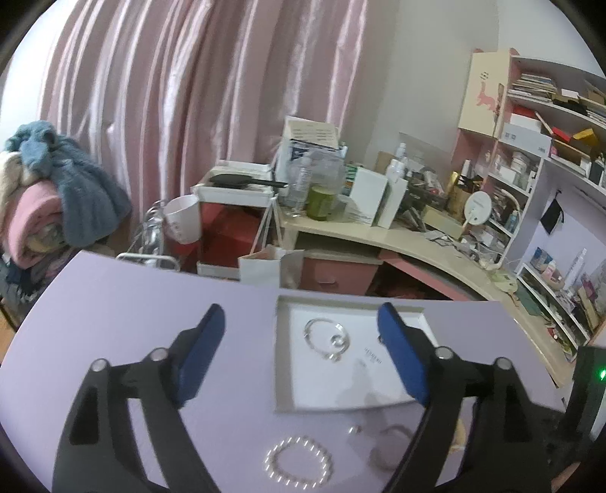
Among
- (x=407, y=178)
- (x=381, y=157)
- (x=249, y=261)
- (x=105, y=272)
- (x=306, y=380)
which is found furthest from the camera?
(x=381, y=157)

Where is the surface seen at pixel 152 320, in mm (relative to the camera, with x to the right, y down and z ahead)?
(-224, 108, 284)

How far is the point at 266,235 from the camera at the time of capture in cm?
65.5

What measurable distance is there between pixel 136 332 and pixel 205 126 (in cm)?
82.7

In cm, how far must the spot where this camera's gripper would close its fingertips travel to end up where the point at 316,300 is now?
25.5

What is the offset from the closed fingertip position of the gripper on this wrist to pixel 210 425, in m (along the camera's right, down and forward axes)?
(-0.102, 0.163, 0.058)

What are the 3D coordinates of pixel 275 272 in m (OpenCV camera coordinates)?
(-0.072, 0.067, 0.631)

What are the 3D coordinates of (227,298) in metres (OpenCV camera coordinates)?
(-0.124, 0.084, 0.367)

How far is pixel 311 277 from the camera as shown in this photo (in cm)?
80.3

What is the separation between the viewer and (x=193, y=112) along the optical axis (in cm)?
71.3

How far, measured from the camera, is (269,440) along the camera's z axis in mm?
191

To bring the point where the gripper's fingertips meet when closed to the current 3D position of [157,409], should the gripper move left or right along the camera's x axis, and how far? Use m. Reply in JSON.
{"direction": "left", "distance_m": 0.042}

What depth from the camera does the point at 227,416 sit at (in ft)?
0.673

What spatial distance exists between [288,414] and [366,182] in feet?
2.302

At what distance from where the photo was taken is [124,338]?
24.0 centimetres

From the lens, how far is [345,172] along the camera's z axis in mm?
751

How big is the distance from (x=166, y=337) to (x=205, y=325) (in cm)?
25.3

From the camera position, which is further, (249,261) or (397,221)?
(397,221)

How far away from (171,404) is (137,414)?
0.238 meters

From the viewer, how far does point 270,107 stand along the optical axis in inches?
32.23

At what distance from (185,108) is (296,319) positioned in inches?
33.52

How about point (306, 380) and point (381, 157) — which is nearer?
point (306, 380)

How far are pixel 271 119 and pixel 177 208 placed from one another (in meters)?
0.557

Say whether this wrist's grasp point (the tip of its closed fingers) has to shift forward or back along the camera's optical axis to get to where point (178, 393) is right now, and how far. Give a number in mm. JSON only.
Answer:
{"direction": "back", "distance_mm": 72}

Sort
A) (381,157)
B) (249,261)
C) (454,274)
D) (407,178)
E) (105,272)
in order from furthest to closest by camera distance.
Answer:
(381,157)
(407,178)
(454,274)
(249,261)
(105,272)

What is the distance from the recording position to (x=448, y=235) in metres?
0.919

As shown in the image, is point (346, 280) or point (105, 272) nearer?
point (105, 272)
